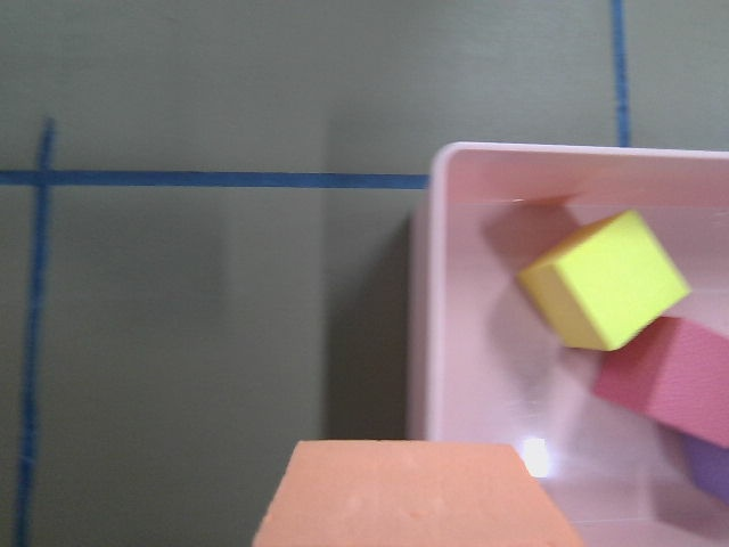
If I'm looking through this camera, how far away is the point at [294, 26]? No need to be exact. Write numbers in words.
Answer: Three hundred seventy-two millimetres
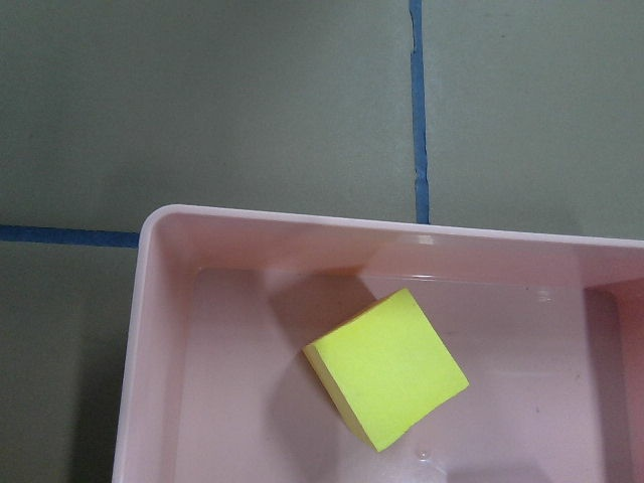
If I'm looking through this camera, how far away is the point at [128, 25]? No need to be exact. Write numbers in words.
Answer: Three hundred thirty-three millimetres
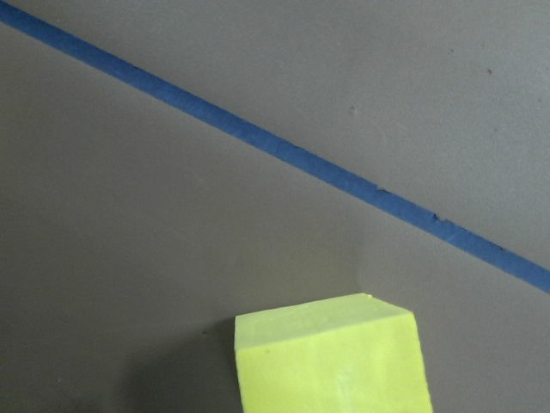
If I'm looking through this camera, how far away is the point at [51, 30]? No need to be exact. Write numbers in words.
Answer: Two hundred millimetres
